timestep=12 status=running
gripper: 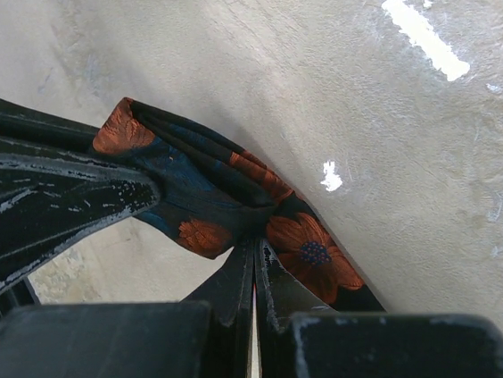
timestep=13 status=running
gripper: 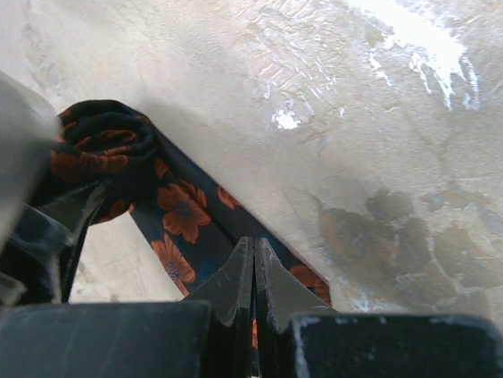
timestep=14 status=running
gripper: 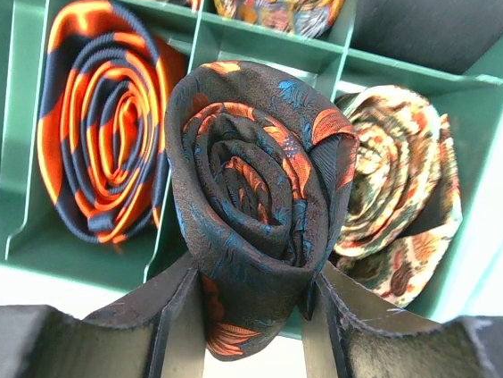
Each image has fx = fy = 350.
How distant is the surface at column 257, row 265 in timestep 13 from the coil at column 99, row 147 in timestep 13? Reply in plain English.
roughly 13.4 cm
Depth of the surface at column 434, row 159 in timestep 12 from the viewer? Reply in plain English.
Roughly 12.2 cm.
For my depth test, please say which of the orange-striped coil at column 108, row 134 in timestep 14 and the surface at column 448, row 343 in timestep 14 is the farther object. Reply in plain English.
The orange-striped coil at column 108, row 134 in timestep 14 is the farther one.
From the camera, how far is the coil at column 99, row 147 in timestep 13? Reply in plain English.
20.4 cm or so.
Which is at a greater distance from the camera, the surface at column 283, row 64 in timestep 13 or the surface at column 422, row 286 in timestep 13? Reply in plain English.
That's the surface at column 283, row 64 in timestep 13.
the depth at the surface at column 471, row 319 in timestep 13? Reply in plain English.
3.3 cm, roughly.
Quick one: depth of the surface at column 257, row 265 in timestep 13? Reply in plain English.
I'd estimate 11.7 cm.
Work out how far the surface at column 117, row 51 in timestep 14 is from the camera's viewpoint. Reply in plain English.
I'd say 15.2 cm.
